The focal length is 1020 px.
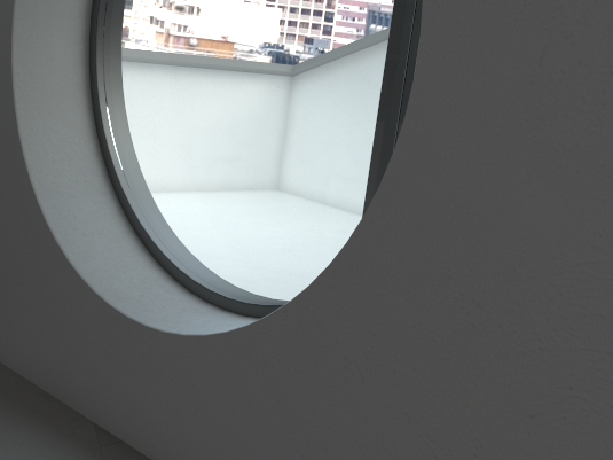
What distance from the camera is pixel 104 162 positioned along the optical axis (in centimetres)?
302

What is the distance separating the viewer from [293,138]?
22.4 m

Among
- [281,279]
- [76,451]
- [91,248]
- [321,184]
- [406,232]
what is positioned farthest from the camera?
[321,184]

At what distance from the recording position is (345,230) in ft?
71.4

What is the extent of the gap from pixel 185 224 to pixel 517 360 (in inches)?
762

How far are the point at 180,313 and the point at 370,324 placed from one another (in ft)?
2.47

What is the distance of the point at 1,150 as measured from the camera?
9.59 ft

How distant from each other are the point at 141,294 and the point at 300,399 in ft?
2.34

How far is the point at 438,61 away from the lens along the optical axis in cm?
185

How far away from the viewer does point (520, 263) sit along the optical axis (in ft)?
5.74

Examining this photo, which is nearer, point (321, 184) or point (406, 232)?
point (406, 232)

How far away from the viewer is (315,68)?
22.2 metres

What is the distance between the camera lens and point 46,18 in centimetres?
294

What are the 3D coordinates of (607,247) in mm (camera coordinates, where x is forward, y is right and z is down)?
(1637, 483, 27)

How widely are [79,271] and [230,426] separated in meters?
0.67

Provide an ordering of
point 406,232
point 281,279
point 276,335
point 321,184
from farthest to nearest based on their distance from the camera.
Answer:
point 321,184 → point 281,279 → point 276,335 → point 406,232

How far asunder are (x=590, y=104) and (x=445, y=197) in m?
0.33

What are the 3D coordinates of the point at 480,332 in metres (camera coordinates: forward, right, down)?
(1.81, 0.31, 0.18)

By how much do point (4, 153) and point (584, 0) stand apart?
72.8 inches

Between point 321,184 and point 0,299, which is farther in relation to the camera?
point 321,184

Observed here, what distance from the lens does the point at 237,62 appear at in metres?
21.7

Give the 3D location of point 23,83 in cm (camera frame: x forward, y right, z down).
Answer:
(290, -81, -42)

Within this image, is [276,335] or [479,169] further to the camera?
[276,335]
